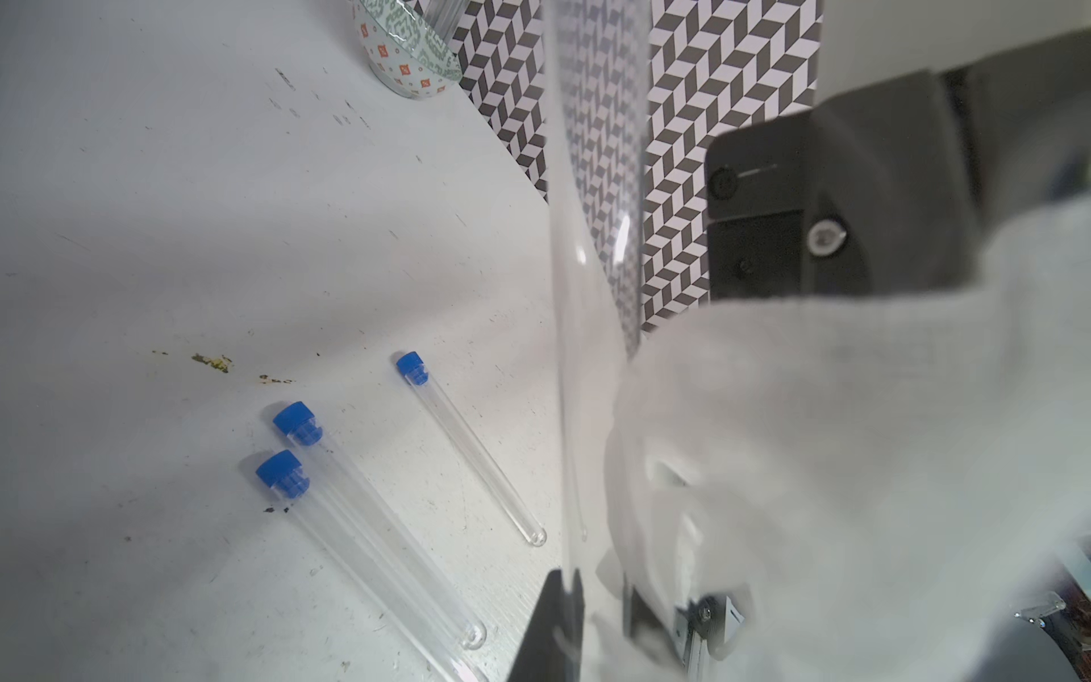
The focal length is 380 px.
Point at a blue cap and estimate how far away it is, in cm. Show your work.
Location: (282, 470)
Edge pixels: (269, 458), (301, 494)
Span in pixels = √((301 - 269)² + (494 - 458)²) = 48 px
Actual span ≈ 2.3 cm
Depth = focal length · actual span / span in pixels = 380 · 2.3 / 48 = 18.2 cm
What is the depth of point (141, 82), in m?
0.242
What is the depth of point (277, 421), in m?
0.201
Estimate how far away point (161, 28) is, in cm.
27.0
